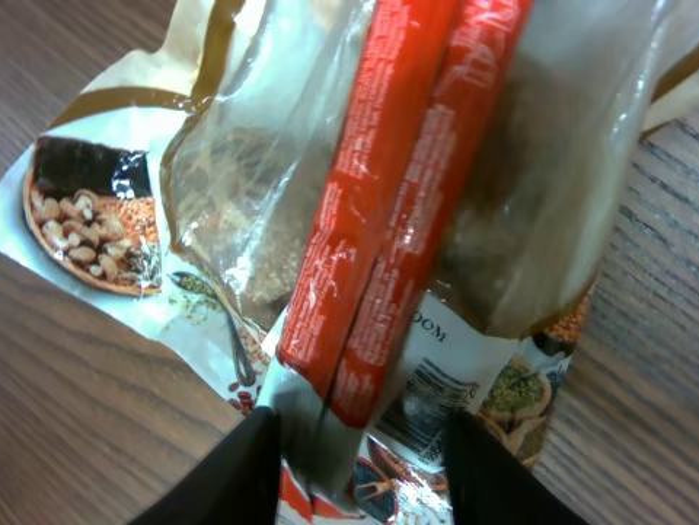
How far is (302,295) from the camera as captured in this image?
0.269ft

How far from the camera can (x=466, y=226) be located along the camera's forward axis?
0.083 m

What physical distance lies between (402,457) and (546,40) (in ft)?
0.254

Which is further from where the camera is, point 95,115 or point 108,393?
point 108,393

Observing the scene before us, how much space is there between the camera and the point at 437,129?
7.1 cm

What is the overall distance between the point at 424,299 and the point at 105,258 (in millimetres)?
79

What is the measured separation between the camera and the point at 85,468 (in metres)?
0.184

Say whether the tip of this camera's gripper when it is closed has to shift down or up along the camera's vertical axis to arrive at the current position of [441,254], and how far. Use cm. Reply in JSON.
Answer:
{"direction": "up", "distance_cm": 3.6}

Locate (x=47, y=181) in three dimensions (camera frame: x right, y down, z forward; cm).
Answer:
(-7.1, -1.9, 11.4)

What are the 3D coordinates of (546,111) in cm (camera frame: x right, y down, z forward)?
(3.4, -2.6, 7.9)

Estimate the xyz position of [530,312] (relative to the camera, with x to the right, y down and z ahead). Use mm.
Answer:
(32, 9, 81)

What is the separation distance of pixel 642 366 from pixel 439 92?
7.7 cm

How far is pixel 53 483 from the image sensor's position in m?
0.193

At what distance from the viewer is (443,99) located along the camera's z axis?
2.77 inches

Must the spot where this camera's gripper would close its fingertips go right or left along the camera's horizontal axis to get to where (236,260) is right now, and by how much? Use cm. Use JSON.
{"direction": "left", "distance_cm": 2.8}

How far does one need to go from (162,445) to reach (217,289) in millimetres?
90

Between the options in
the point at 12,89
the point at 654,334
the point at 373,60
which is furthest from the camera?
the point at 12,89

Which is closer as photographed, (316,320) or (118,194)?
(316,320)

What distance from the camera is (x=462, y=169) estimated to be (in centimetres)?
7.3

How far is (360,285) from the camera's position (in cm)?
7.8

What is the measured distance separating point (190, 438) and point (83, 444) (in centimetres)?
5.4

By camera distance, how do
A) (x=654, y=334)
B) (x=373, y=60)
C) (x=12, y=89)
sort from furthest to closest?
1. (x=12, y=89)
2. (x=654, y=334)
3. (x=373, y=60)

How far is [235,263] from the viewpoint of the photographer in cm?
10.3

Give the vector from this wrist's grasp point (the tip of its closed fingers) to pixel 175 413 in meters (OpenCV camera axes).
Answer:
(-0.062, 0.016, 0.066)

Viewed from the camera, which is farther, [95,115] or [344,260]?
[95,115]

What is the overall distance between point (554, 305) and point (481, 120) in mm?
34

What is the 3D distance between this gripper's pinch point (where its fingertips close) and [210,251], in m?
0.051
